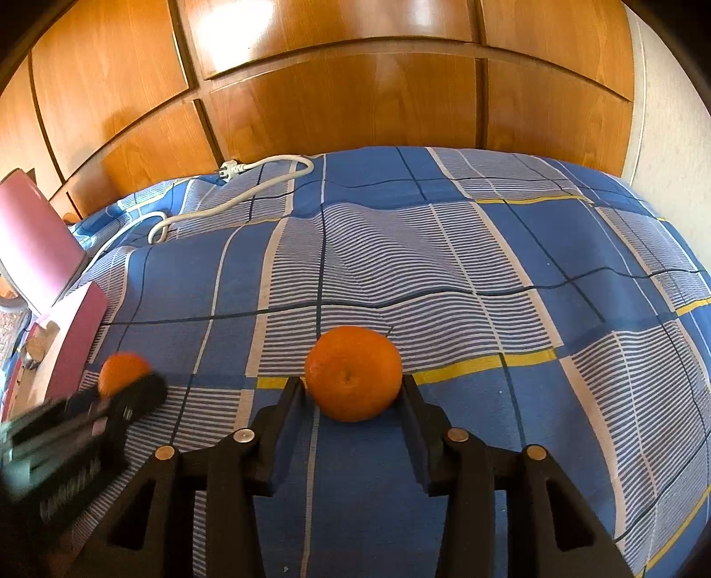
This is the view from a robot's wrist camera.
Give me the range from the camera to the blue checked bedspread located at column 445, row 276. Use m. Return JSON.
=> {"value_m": 0.161}
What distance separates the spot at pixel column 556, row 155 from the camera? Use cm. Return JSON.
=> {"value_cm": 30.6}
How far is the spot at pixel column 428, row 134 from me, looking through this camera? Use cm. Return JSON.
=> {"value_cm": 31.7}
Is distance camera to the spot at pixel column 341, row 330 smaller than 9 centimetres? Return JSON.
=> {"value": false}
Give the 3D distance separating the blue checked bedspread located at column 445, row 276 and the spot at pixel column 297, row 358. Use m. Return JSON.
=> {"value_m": 0.101}
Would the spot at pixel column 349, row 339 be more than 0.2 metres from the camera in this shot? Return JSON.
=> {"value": false}
